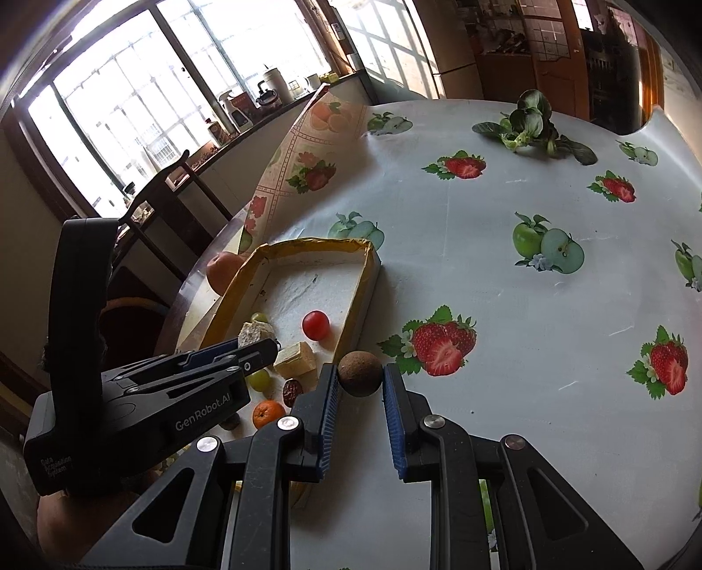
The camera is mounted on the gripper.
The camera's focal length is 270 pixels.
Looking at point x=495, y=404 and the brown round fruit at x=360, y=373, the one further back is point x=495, y=404.
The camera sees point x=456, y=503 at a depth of 0.044 metres.
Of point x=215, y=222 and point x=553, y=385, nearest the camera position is point x=553, y=385.
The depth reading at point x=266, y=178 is 0.430 metres.
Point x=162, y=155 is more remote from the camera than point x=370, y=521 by 0.798 metres.
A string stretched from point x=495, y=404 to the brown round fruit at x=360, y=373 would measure 0.147 metres.
